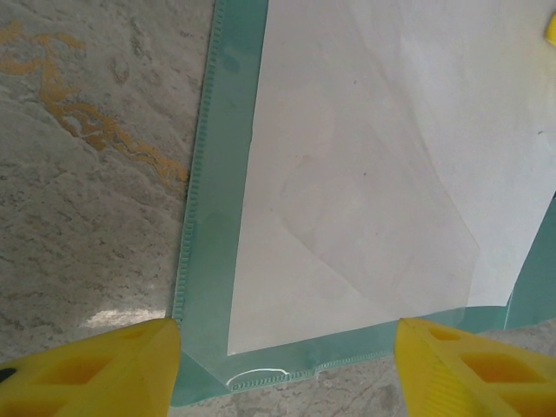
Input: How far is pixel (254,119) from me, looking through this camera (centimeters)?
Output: 12.4 cm
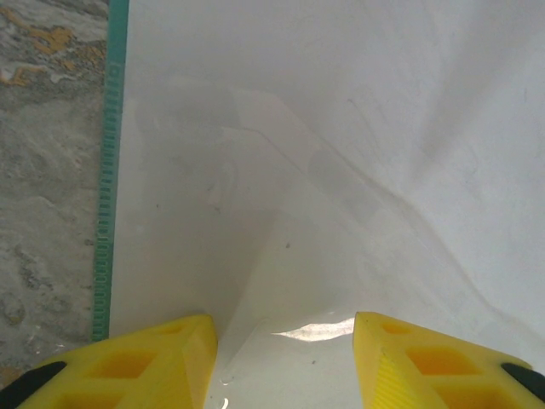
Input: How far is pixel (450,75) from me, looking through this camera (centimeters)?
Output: 10.2 cm
